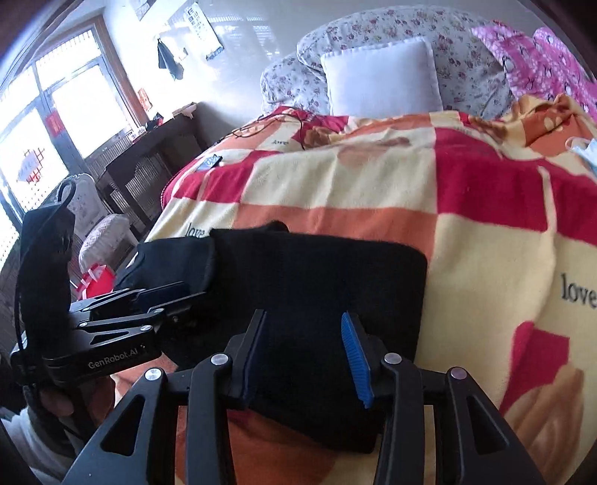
Is the spot at <128, 130> located more distant from the camera compared to the spot at <349, 443>?
yes
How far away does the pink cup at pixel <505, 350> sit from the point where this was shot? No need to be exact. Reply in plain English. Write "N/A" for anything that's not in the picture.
N/A
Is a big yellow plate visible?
no
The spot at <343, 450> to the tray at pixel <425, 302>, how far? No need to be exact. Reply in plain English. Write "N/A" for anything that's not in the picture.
N/A
Let me know the depth of the pants at pixel <320, 284>. No need to be exact. Reply in plain English. Write "N/A" for anything that's not in the picture.
Somewhere near 154 millimetres.
